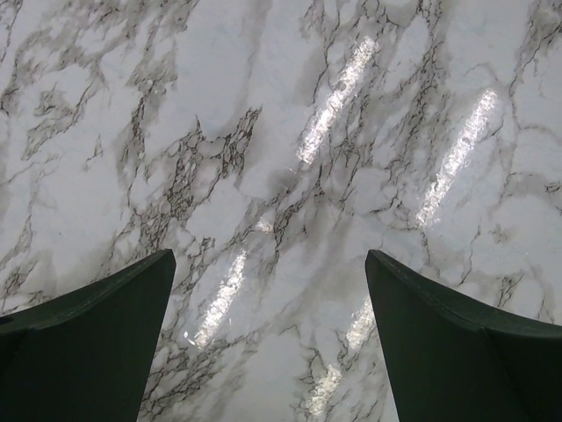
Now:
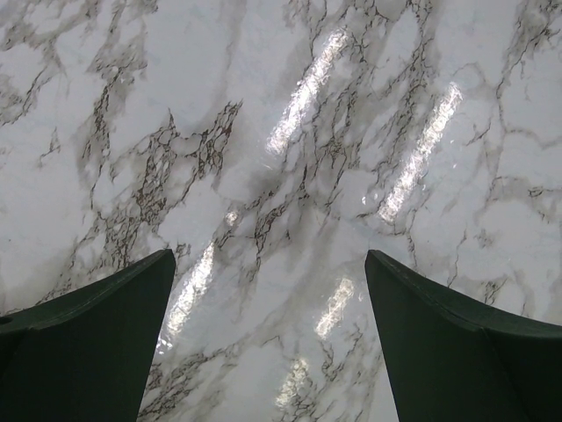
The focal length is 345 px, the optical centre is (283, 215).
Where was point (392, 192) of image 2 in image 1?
[404, 188]
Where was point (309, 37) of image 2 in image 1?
[323, 46]
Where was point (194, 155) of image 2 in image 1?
[218, 156]
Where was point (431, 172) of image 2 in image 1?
[443, 169]
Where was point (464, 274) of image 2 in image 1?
[479, 269]
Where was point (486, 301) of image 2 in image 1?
[501, 296]
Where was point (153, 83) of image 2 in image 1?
[182, 93]
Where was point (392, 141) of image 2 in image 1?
[404, 140]
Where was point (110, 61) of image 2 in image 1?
[145, 76]
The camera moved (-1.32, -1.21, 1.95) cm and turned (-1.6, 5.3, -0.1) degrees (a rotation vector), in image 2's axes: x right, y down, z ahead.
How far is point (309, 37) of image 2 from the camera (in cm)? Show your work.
Same point in image 1: (323, 46)
Lens distortion: small
Without the rotation = (323, 46) rotated by (1.6, -5.3, 0.1) degrees = (292, 35)
Parallax in x = 292 - 309 = -17 px
Pixels from centre = 292 - 283 = 9 px
Depth = (focal length * move right - pixels from centre * move ahead) / parallax = (345 * (-1.32) - 9 * 1.95) / (-17) = (-455.4 - 17.55) / (-17) = -472.95 / (-17) = 27.8 cm
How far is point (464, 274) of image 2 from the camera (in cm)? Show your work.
Same point in image 1: (479, 269)
Lens distortion: small
Without the rotation = (479, 269) rotated by (1.6, -5.3, 0.1) degrees = (438, 257)
Parallax in x = 438 - 464 = -26 px
Pixels from centre = 438 - 283 = 155 px
Depth = (focal length * move right - pixels from centre * move ahead) / parallax = (345 * (-1.32) - 155 * 1.95) / (-26) = (-455.4 - 302.25) / (-26) = -757.65 / (-26) = 29.1 cm
